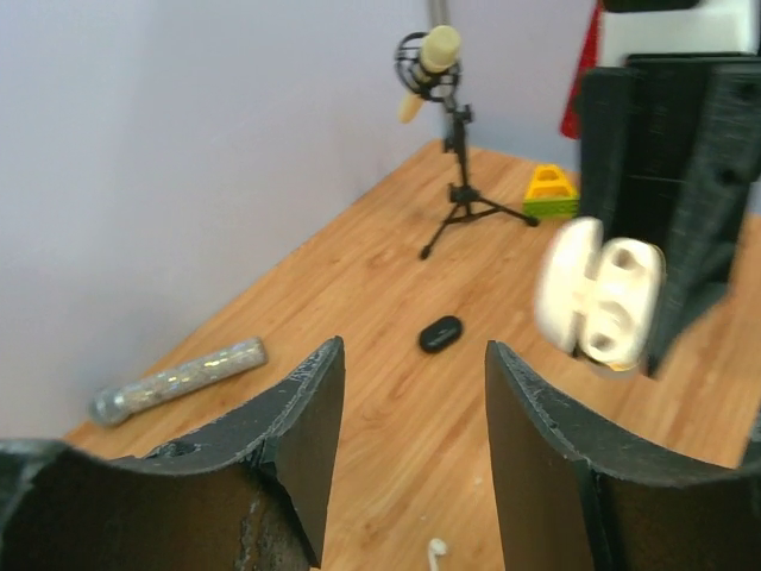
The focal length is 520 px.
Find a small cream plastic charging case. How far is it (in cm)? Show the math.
Pixel: (601, 278)
Endpoints: (541, 275), (653, 309)
Size in the image = sqrt((653 - 541)^2 + (309 - 275)^2) = 117 px
Real size: about 4.1 cm
Depth = focal length * real size / size in the image = 520 * 4.1 / 117 = 18.2 cm
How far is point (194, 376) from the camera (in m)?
0.678
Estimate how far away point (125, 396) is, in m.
0.661
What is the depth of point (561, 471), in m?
0.070
